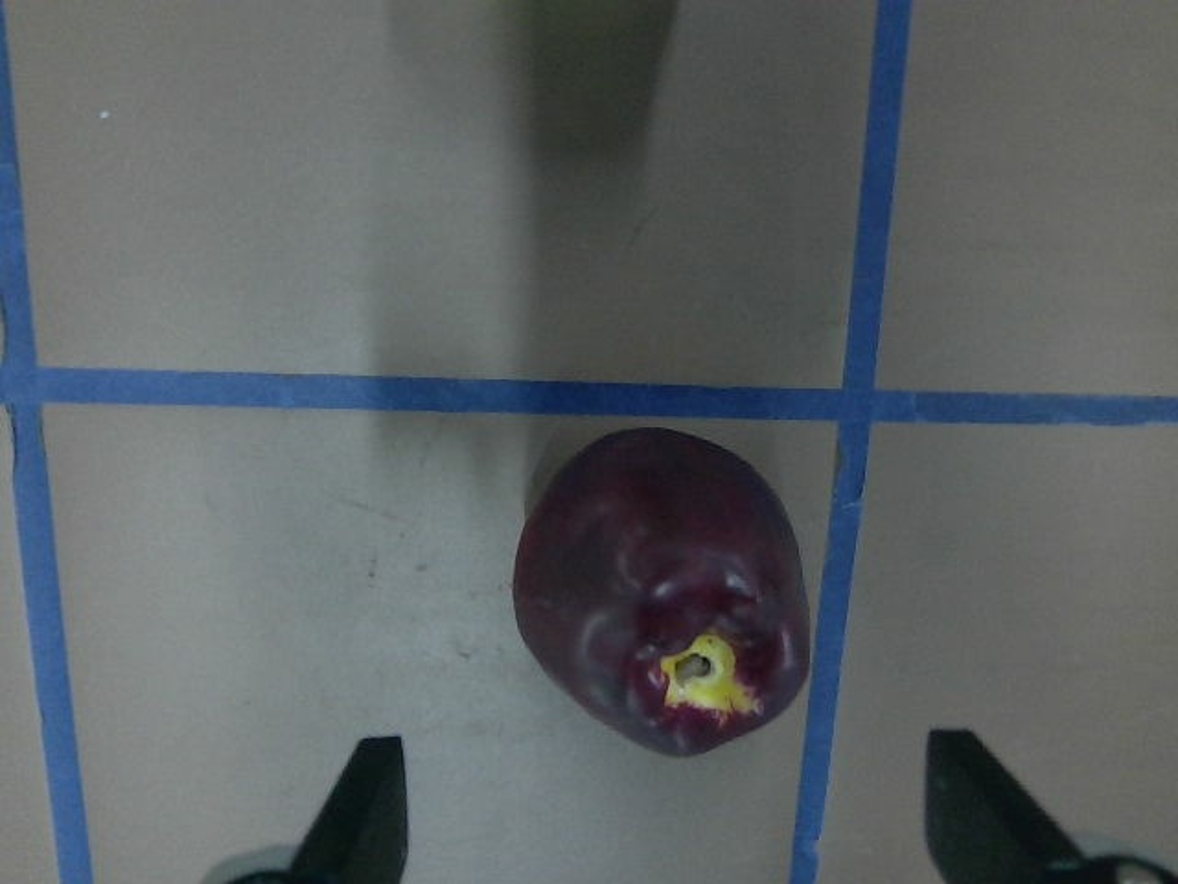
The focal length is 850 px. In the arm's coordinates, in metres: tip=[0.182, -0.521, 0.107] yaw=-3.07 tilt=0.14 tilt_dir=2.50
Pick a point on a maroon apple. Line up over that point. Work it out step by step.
Maroon apple: pixel (659, 593)
Spot straight below the gripper: (635, 674)
Offset right in the picture ≈ 0.005 m
Offset up in the picture ≈ 0.018 m
Picture right, in the arm's axes = (cos(yaw), sin(yaw)) = (cos(-3.07), sin(-3.07)) = (-0.997, -0.072)
Picture up, in the arm's axes = (-sin(yaw), cos(yaw)) = (0.072, -0.997)
Move = offset right · picture right + offset up · picture up = 0.005 · (-0.997, -0.072) + 0.018 · (0.072, -0.997) = (-0.004, -0.018) m
Target = tip + move = (0.182, -0.521) + (-0.004, -0.018) = (0.178, -0.539) m
Distance to move = √((-0.004)² + (-0.018)²) = 0.018 m
Lined up already (within 0.02 m)? 0.018 < 0.02, so yes
